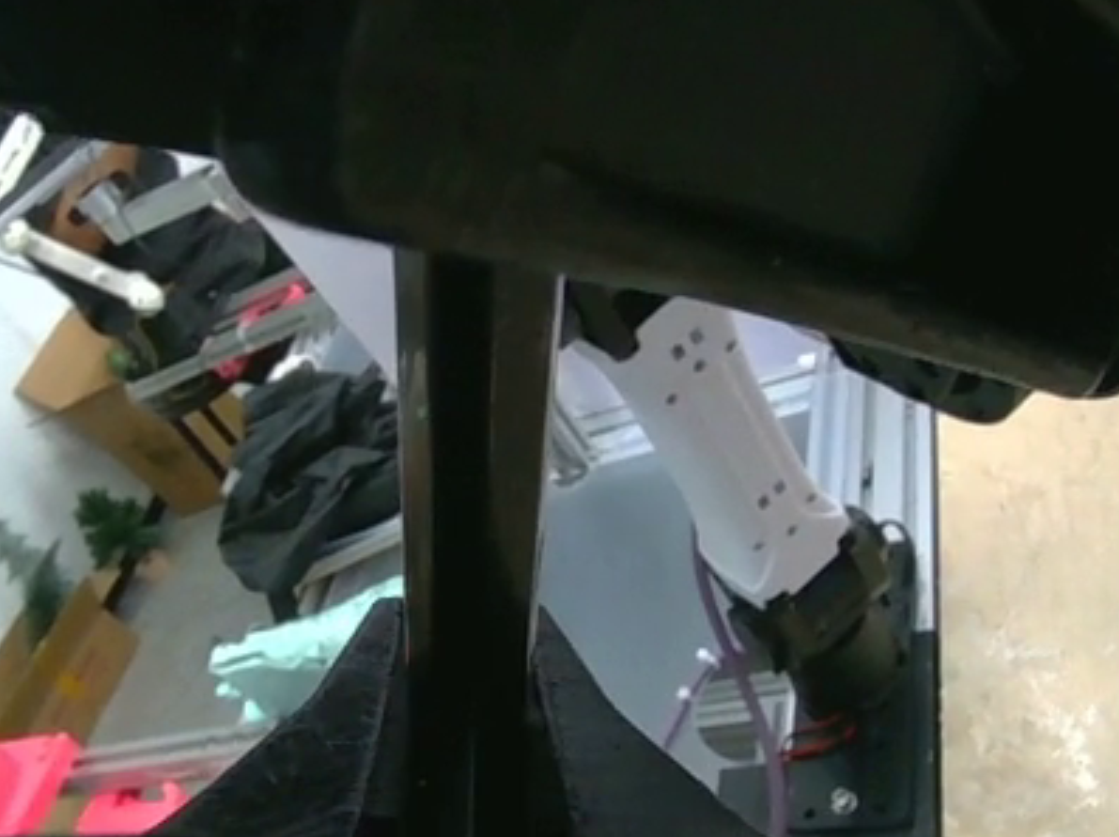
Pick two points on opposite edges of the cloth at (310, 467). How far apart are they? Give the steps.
True size ≈ 17.7 cm
Edge pixels: (306, 569), (314, 372)
Size in pixels = √((314 − 306)² + (569 − 372)²) = 197 px
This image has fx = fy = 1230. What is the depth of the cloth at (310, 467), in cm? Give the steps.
Distance from the camera = focal length × true size / size in pixels = 1230 × 17.7 / 197 = 110.5 cm
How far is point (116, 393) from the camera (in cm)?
285.4
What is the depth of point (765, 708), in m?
0.738
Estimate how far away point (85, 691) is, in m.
2.787
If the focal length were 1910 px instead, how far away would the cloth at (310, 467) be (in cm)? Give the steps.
Distance from the camera = focal length × true size / size in pixels = 1910 × 17.7 / 197 = 171.6 cm
